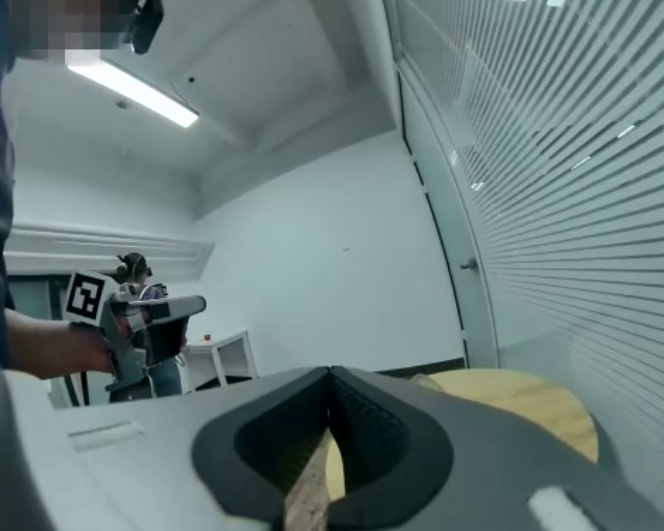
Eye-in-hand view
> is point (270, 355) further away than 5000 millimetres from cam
No
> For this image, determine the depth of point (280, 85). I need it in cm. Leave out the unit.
193.2
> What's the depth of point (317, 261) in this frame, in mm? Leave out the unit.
2184
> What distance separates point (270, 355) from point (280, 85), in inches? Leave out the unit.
124.0
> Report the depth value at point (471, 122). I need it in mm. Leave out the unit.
587
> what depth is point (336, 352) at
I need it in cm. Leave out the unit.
212.8
